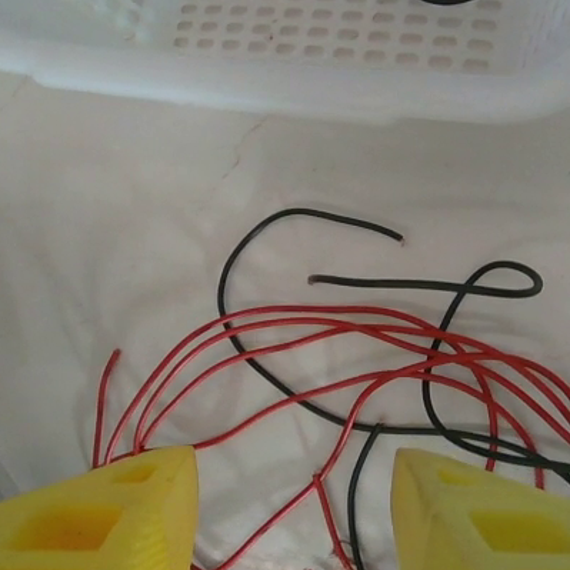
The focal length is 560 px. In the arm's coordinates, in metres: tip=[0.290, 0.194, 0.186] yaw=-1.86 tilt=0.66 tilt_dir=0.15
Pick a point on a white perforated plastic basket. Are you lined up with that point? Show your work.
White perforated plastic basket: pixel (295, 23)
Going straight down, the gripper lands at: (413, 392)
Gap right in the picture ≈ -0.054 m
Gap up in the picture ≈ 0.184 m
Picture right, in the arm's axes = (cos(yaw), sin(yaw)) = (cos(-1.86), sin(-1.86)) = (-0.285, -0.958)
Picture up, in the arm's axes = (-sin(yaw), cos(yaw)) = (0.958, -0.285)
Move = gap right × picture right + gap up × picture up = -0.054 × (-0.285, -0.958) + 0.184 × (0.958, -0.285) = (0.192, -0.001) m
Target = tip + move = (0.290, 0.194) + (0.192, -0.001) = (0.482, 0.193) m
Distance to move = √(0.192² + (-0.001)²) = 0.192 m
Lined up (within 0.02 m)? 0.192 ≥ 0.02, so no
